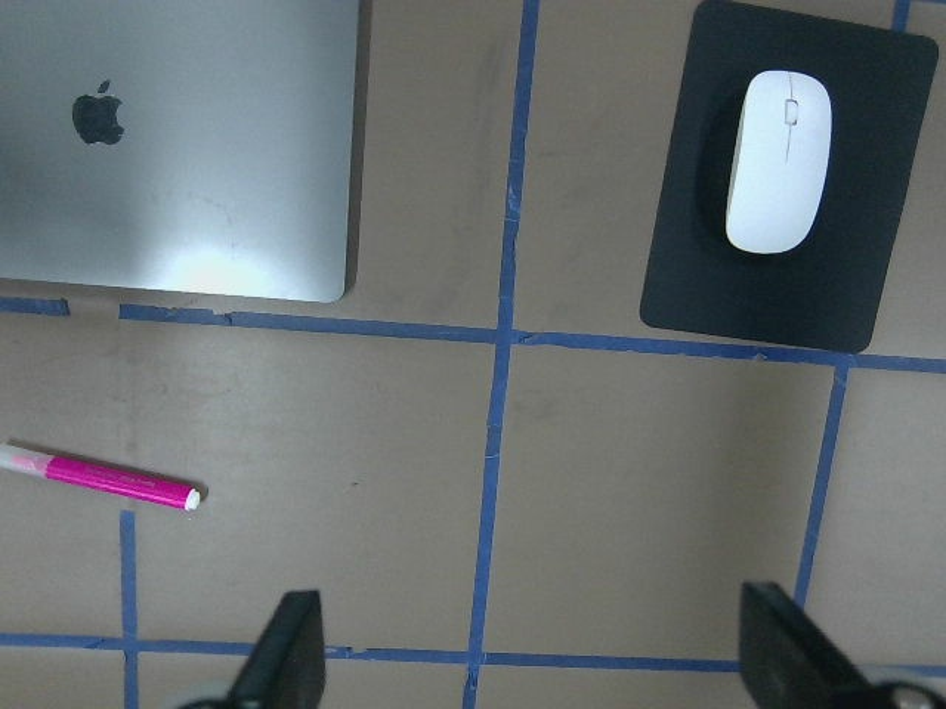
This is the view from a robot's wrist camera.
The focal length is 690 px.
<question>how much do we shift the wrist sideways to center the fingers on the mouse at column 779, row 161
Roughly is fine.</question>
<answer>right: 0.17 meters</answer>
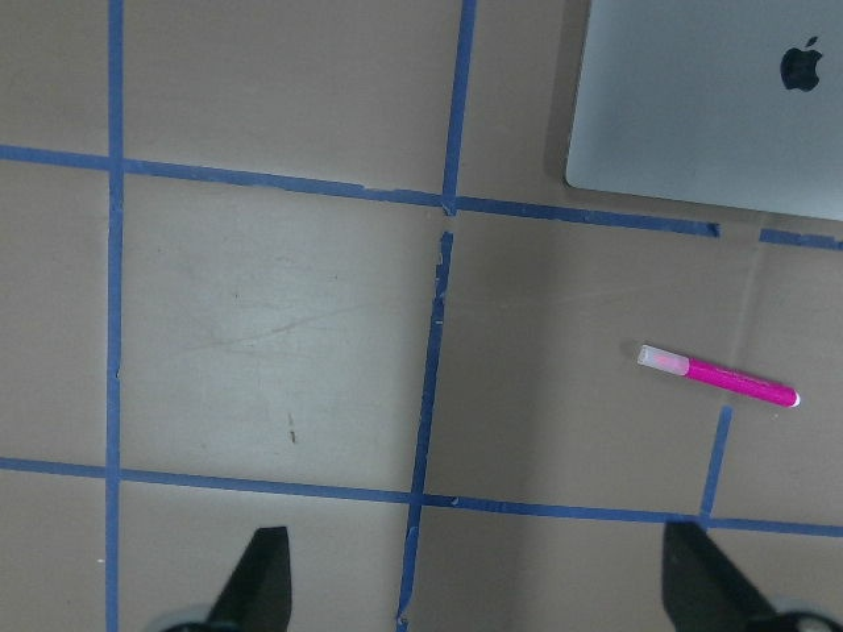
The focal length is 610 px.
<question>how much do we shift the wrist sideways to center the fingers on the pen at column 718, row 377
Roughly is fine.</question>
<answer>right: 0.21 meters</answer>
